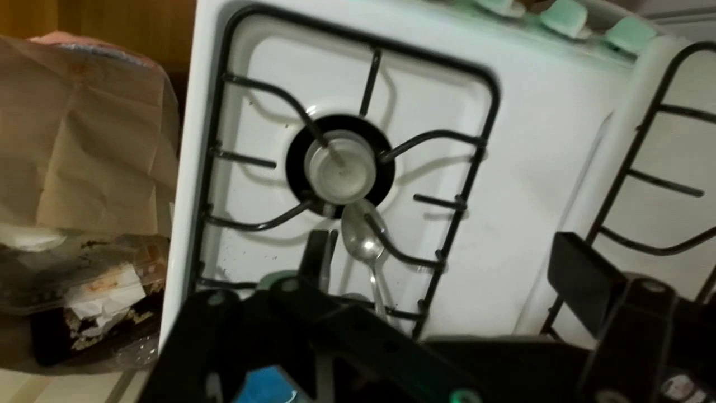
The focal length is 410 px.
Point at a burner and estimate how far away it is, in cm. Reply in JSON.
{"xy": [347, 129], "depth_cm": 36.3}
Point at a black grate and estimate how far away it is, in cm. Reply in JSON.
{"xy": [640, 248], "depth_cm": 36.1}
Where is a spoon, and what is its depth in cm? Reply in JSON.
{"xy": [364, 247], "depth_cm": 37.6}
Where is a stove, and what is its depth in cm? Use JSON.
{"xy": [471, 97], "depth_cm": 35.9}
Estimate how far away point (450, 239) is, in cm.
38.9
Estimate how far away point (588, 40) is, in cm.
38.7
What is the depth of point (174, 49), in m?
1.099
